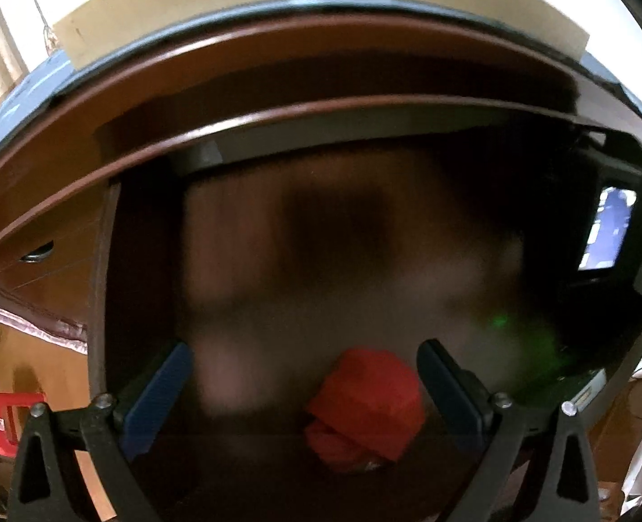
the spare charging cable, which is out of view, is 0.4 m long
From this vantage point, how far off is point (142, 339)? About 12.3 centimetres.
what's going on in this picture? a two-jawed gripper is reaching into an open dark brown wooden drawer with a crumpled red item inside.
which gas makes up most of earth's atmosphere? nitrogen
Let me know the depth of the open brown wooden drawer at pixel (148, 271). About 14.8 centimetres.
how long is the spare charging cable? the spare charging cable is 0.4 m long.
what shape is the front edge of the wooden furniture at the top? it looks curved, like a wide arc.
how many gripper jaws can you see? two
